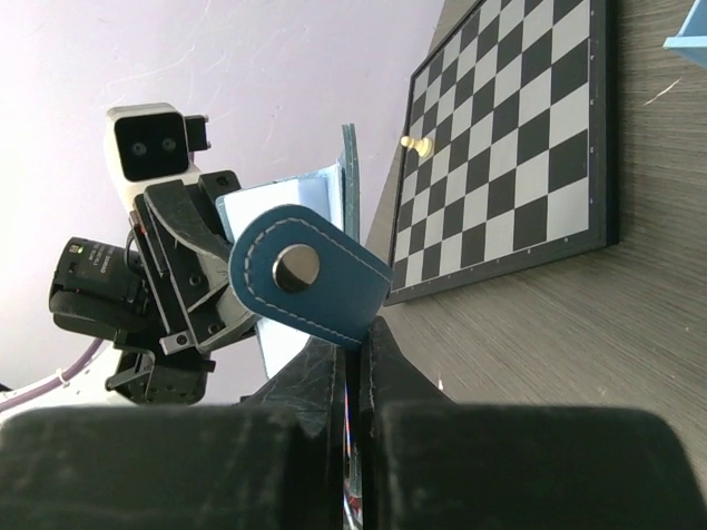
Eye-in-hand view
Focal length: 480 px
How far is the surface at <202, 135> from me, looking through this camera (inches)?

Roughly 12.6 inches.

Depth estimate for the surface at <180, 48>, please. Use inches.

That's 25.9 inches.

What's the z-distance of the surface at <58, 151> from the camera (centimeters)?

Approximately 66.4 centimeters.

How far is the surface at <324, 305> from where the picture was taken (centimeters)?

The camera is 9.7 centimeters from the surface at <324, 305>.

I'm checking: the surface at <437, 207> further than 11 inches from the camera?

Yes

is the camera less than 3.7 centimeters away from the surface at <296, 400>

No

